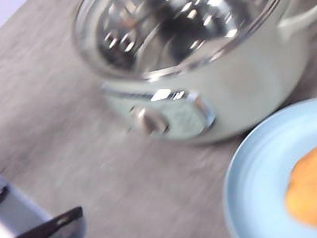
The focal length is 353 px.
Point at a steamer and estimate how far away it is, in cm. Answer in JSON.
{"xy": [204, 79], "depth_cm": 31.5}
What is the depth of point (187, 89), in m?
0.32
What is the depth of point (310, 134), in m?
0.38
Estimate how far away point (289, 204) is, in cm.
30.4
